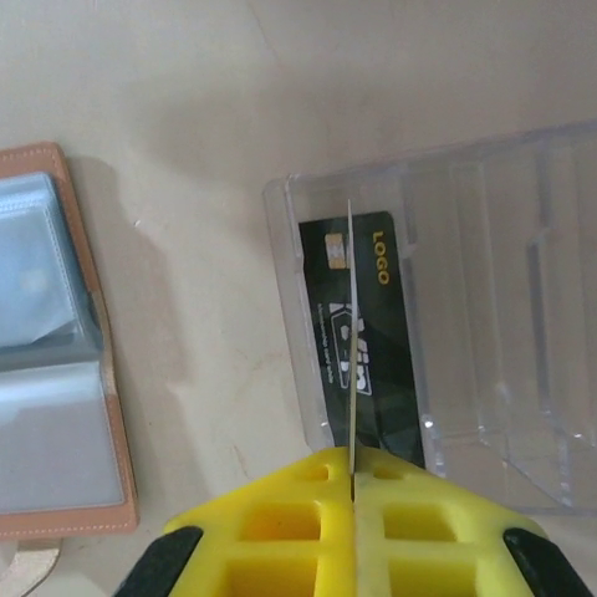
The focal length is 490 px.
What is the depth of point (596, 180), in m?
0.17
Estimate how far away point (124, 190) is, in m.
0.19
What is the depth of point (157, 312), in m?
0.20
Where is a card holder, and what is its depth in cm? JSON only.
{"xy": [40, 457], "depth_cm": 20.3}
